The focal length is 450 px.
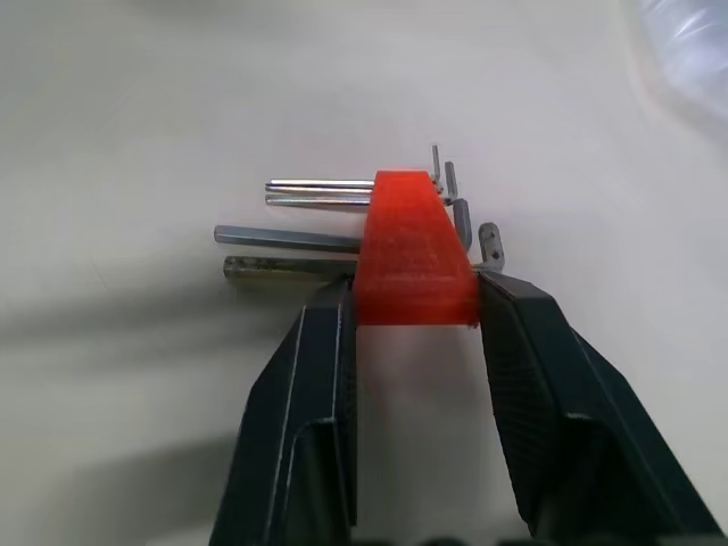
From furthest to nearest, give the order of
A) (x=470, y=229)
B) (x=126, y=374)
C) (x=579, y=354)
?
(x=470, y=229) > (x=126, y=374) > (x=579, y=354)

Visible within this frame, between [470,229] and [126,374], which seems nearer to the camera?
[126,374]

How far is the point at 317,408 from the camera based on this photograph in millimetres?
61

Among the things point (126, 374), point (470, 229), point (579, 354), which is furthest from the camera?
point (470, 229)

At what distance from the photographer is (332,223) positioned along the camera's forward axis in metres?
0.133

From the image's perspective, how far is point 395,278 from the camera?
3.65 inches

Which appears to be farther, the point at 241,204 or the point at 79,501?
the point at 241,204

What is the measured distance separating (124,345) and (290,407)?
59 millimetres

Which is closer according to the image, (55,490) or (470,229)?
(55,490)

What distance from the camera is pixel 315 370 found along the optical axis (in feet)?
0.217

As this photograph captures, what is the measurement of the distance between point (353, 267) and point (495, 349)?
5.3cm

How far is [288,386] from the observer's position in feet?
0.211

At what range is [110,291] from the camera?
105mm

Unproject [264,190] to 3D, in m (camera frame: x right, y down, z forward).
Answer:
(-0.027, -0.024, 0.130)

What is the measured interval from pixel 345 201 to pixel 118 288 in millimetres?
65

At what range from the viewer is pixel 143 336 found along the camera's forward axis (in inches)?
4.05

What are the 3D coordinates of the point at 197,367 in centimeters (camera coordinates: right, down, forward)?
(-3.7, 2.2, 10.3)

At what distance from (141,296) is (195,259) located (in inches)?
0.61

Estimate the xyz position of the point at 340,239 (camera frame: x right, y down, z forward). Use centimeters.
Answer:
(-0.5, -0.9, 12.9)

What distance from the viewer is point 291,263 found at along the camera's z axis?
0.399 ft

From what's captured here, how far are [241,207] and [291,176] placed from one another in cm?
2.0

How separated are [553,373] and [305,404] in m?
0.035

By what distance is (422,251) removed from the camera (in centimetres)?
9.9
